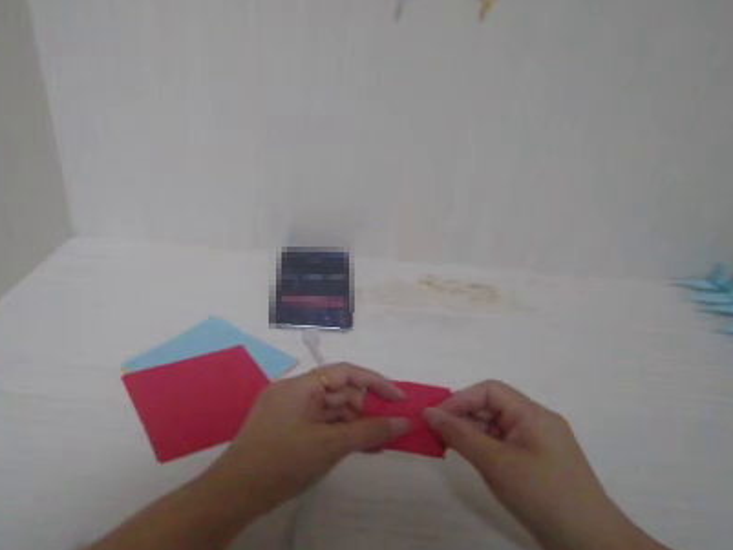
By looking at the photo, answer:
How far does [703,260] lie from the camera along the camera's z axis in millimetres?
689

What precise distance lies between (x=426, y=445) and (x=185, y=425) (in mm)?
169

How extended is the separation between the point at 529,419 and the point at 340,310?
0.806ft

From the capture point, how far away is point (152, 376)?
450 mm

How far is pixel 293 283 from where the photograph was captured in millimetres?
578

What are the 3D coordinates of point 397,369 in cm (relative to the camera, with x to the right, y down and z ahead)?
(2.1, 10.1, 50.2)

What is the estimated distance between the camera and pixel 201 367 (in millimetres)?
462

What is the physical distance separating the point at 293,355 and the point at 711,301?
44.2 cm

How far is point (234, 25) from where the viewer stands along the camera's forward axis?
47.6 centimetres

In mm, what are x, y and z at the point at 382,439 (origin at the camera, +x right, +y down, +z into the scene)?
(5, 122, 355)

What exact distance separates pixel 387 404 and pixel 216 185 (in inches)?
14.63

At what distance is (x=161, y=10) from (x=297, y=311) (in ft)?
1.281

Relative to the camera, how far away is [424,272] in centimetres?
64.8

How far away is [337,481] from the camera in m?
0.382

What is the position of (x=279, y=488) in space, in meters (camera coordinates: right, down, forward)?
(-0.047, 0.142, 0.310)

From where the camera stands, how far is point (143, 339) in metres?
0.485

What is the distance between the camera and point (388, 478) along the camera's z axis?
39.1cm
